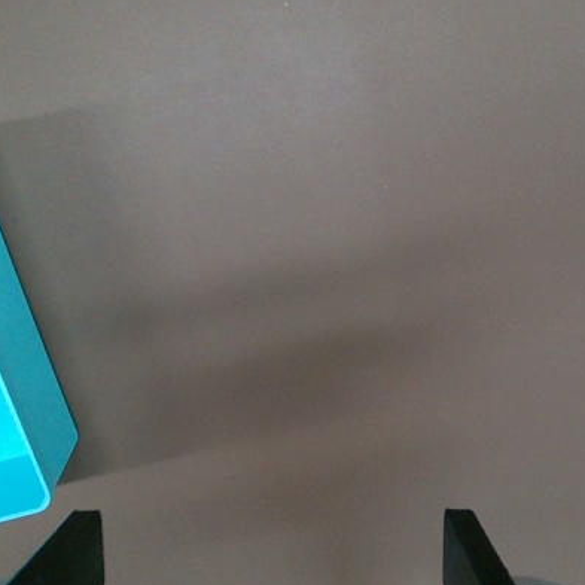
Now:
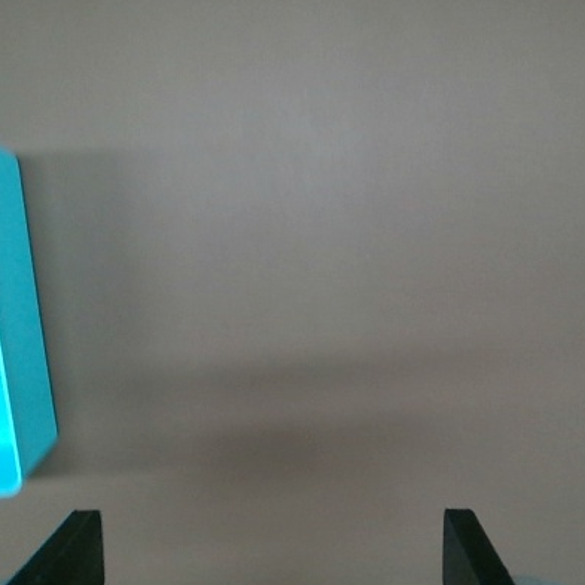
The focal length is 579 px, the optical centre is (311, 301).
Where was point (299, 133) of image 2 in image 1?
[285, 51]
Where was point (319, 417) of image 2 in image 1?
[356, 369]
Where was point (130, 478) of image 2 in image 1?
[164, 466]
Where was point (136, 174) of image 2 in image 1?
[105, 132]
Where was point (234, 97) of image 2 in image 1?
[201, 21]
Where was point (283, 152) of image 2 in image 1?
[269, 78]
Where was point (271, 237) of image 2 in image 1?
[272, 179]
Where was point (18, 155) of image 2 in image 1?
out of view
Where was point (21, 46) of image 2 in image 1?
out of view
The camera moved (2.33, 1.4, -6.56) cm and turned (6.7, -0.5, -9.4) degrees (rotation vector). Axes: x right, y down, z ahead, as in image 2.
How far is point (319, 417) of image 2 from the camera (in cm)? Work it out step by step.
Match in image 1: (356, 369)
Lens distortion: small
Without the rotation = (356, 369) rotated by (-6.7, 0.5, 9.4) degrees = (344, 446)
Shift in y = 446 - 417 = 29 px
Pixels from centre = 446 - 301 = 145 px
Depth = (focal length * move down - pixels from centre * move ahead) / shift = (579 * 1.4 - 145 * (-6.56)) / 29 = (810.6 - (-951.2)) / 29 = 1761.8 / 29 = 60.8 cm
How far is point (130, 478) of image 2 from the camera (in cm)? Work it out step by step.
Match in image 1: (164, 466)
Lens distortion: small
Without the rotation = (164, 466) rotated by (-6.7, 0.5, 9.4) degrees = (132, 514)
Shift in y = 514 - 478 = 36 px
Pixels from centre = 514 - 301 = 213 px
Depth = (focal length * move down - pixels from centre * move ahead) / shift = (579 * 1.4 - 213 * (-6.56)) / 36 = (810.6 - (-1397.28)) / 36 = 2207.88 / 36 = 61.3 cm
